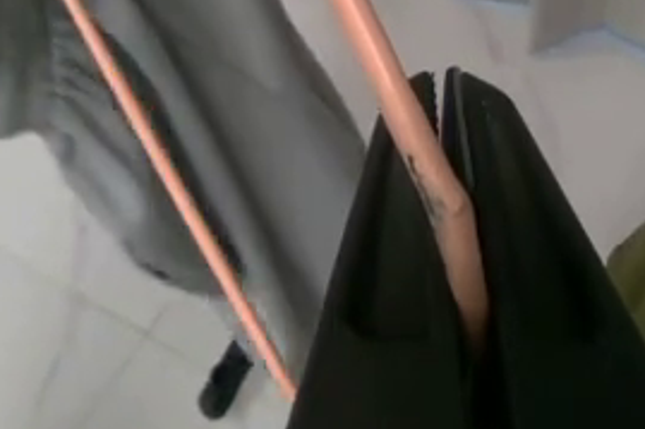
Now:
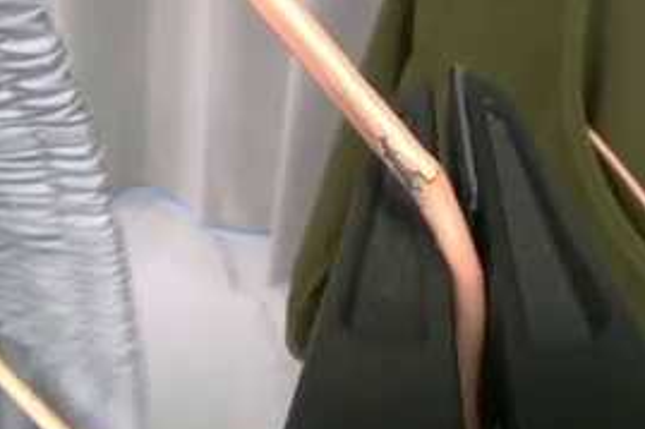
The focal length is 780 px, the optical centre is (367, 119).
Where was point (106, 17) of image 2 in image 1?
out of view
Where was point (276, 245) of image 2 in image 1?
[538, 15]
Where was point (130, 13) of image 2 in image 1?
out of view
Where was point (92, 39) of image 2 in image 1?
out of view
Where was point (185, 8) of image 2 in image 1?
out of view
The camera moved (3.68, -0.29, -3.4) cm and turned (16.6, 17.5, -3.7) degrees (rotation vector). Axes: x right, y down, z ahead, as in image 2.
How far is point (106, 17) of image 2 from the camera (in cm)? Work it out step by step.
Same point in image 1: out of view, so can't triangulate
Depth ≈ 130.4 cm
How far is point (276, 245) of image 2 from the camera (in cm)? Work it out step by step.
Same point in image 1: (538, 15)
Lens distortion: small
With the camera's turn undone = (538, 15) rotated by (-16.6, -17.5, 3.7) degrees = (295, 247)
Disparity in x = 295 − 276 = 19 px
Pixels from centre = 295 − 367 = -72 px
Depth = (focal length × move right − pixels from centre × move ahead) / disparity = (780 × 3.68 − (-72) × (-3.4)) / 19 = (2870.4 − 244.8) / 19 = 2625.6 / 19 = 138.2 cm
